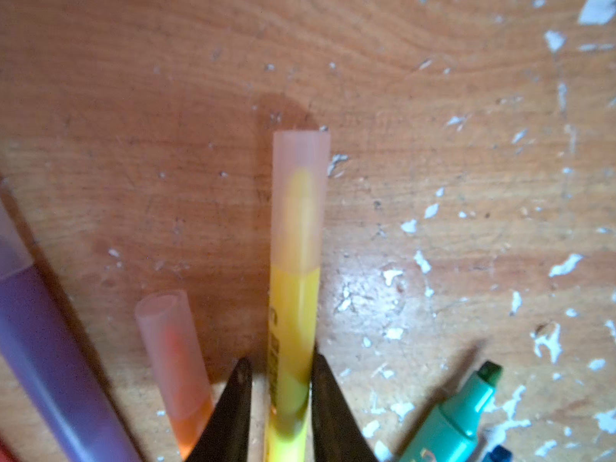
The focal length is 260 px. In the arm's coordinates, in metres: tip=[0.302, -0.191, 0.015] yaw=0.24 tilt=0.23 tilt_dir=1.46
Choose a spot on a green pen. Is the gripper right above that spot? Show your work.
Green pen: pixel (460, 416)
Spot straight below the gripper: (274, 369)
Offset right in the image ≈ 0.068 m
Offset up in the image ≈ -0.018 m
Image right, in the arm's axes = (cos(yaw), sin(yaw)) = (cos(0.24), sin(0.24)) = (0.971, 0.238)
Image up, in the arm's axes = (-sin(yaw), cos(yaw)) = (-0.238, 0.971)
Move = offset right × image right + offset up × image up = 0.068 × (0.971, 0.238) + (-0.018) × (-0.238, 0.971) = (0.070, -0.001) m
New position = tip + move = (0.302, -0.191) + (0.070, -0.001) = (0.372, -0.192) m
Length of the move = √(0.070² + (-0.001)²) = 0.070 m
Lined up (within 0.02 m)? 0.070 ≥ 0.02, so no
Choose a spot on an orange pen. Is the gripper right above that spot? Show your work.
Orange pen: pixel (190, 426)
Spot straight below the gripper: (274, 369)
Offset right in the image ≈ -0.029 m
Offset up in the image ≈ -0.010 m
Image right, in the arm's axes = (cos(yaw), sin(yaw)) = (cos(0.24), sin(0.24)) = (0.971, 0.238)
Image up, in the arm's axes = (-sin(yaw), cos(yaw)) = (-0.238, 0.971)
Move = offset right × image right + offset up × image up = -0.029 × (0.971, 0.238) + (-0.010) × (-0.238, 0.971) = (-0.026, -0.017) m
New position = tip + move = (0.302, -0.191) + (-0.026, -0.017) = (0.276, -0.208) m
Length of the move = √((-0.026)² + (-0.017)²) = 0.031 m
Lined up (within 0.02 m)? 0.031 ≥ 0.02, so no
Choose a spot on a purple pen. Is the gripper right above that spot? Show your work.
Purple pen: pixel (40, 340)
Spot straight below the gripper: (274, 369)
Offset right in the image ≈ -0.071 m
Offset up in the image ≈ 0.022 m
Image right, in the arm's axes = (cos(yaw), sin(yaw)) = (cos(0.24), sin(0.24)) = (0.971, 0.238)
Image up, in the arm's axes = (-sin(yaw), cos(yaw)) = (-0.238, 0.971)
Move = offset right × image right + offset up × image up = -0.071 × (0.971, 0.238) + 0.022 × (-0.238, 0.971) = (-0.074, 0.004) m
New position = tip + move = (0.302, -0.191) + (-0.074, 0.004) = (0.228, -0.187) m
Length of the move = √((-0.074)² + 0.004²) = 0.074 m
Lined up (within 0.02 m)? 0.074 ≥ 0.02, so no
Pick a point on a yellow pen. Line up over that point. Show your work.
Yellow pen: pixel (293, 319)
Spot straight below the gripper: (274, 369)
Offset right in the image ≈ 0.004 m
Offset up in the image ≈ 0.027 m
Image right, in the arm's axes = (cos(yaw), sin(yaw)) = (cos(0.24), sin(0.24)) = (0.971, 0.238)
Image up, in the arm's axes = (-sin(yaw), cos(yaw)) = (-0.238, 0.971)
Move = offset right × image right + offset up × image up = 0.004 × (0.971, 0.238) + 0.027 × (-0.238, 0.971) = (-0.003, 0.027) m
New position = tip + move = (0.302, -0.191) + (-0.003, 0.027) = (0.299, -0.164) m
Length of the move = √((-0.003)² + 0.027²) = 0.027 m
Already lined up (within 0.02 m)? 0.027 ≥ 0.02, so no
